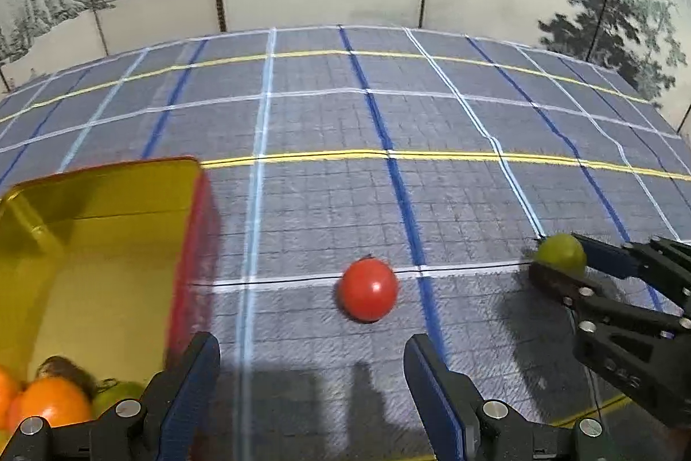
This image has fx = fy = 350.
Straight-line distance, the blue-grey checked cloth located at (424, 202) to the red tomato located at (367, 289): 9.9 centimeters.
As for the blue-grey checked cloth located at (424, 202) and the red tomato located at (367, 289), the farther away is the blue-grey checked cloth.
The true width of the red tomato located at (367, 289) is 3.4 centimeters.
